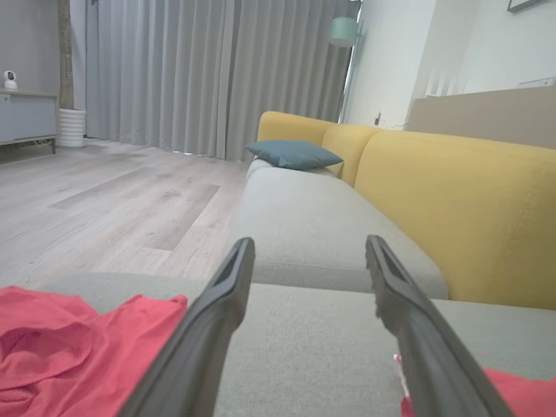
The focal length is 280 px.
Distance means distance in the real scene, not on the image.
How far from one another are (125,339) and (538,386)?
421 millimetres

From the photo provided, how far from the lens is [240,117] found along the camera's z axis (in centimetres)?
364.5

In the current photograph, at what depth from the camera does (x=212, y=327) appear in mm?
70

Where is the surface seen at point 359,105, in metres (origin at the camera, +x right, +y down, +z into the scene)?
(0.837, -1.048, 2.848)

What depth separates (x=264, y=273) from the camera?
606mm

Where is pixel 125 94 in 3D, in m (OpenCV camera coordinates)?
(-1.784, -1.338, 3.539)

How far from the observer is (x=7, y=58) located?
7.922 ft

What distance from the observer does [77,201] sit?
166.6 centimetres

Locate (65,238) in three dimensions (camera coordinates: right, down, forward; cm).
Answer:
(-89.4, 12.7, 126.0)

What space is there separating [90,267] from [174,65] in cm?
306.8

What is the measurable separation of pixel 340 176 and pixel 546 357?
1.62 meters

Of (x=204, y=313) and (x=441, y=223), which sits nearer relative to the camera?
(x=204, y=313)

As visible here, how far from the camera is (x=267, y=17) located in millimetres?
3336

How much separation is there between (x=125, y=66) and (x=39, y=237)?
2.93 m

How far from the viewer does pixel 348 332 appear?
0.35 m

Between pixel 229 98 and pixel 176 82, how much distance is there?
625mm

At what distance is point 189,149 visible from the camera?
3.72 metres

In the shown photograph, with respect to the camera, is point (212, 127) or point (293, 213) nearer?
point (293, 213)

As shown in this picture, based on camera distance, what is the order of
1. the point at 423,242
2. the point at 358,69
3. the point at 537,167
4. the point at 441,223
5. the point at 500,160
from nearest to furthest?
the point at 537,167
the point at 500,160
the point at 441,223
the point at 423,242
the point at 358,69

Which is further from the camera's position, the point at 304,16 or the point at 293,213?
the point at 304,16

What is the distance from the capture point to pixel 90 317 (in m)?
0.32

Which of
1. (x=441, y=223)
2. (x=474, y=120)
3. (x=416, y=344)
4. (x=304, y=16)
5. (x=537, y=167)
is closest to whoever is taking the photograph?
(x=416, y=344)

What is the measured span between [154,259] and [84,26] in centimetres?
340.0
